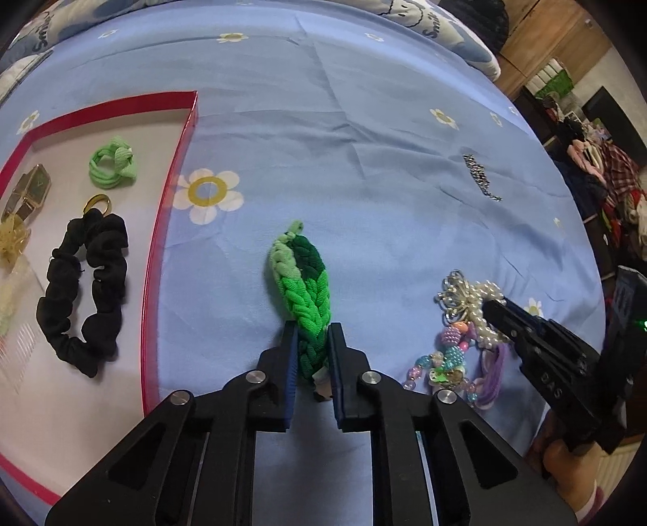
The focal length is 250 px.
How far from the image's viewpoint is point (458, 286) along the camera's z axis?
0.541ft

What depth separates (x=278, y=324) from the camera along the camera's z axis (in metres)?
0.126

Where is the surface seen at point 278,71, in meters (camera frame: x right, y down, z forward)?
(-0.037, -0.217, 0.214)

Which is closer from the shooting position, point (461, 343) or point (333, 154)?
point (461, 343)

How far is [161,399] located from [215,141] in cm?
17.2

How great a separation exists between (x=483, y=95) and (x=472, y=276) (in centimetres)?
66.9

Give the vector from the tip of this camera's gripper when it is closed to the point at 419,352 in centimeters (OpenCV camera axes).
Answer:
(6.7, 1.9, 0.9)

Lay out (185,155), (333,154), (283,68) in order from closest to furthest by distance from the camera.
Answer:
(185,155), (333,154), (283,68)

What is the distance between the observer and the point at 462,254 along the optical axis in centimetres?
18.3

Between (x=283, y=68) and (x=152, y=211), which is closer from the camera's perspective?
(x=152, y=211)

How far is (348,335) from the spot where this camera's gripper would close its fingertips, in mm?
21

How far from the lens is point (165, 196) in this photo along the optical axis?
0.113 m

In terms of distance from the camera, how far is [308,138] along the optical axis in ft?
0.601

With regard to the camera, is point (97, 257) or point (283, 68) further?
point (283, 68)

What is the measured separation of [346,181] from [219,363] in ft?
0.480

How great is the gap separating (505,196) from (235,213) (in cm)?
33.8

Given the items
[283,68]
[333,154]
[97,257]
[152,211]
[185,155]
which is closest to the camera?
[97,257]

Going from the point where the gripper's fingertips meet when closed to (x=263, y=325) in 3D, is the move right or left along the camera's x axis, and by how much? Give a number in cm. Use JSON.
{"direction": "left", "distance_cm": 2.5}

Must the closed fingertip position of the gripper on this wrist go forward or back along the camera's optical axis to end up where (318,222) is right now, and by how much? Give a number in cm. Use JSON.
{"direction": "forward", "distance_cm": 2.5}

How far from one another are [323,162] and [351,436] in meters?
0.184

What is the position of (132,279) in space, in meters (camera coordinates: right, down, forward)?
(-0.099, 0.007, 0.112)

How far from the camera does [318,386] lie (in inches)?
4.33

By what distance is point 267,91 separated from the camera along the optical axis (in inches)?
7.72

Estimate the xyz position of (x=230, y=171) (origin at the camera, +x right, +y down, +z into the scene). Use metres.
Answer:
(-0.055, -0.064, 0.154)

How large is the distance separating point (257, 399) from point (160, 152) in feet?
0.570

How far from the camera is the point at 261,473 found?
9.1 cm

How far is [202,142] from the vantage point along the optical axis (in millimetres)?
158
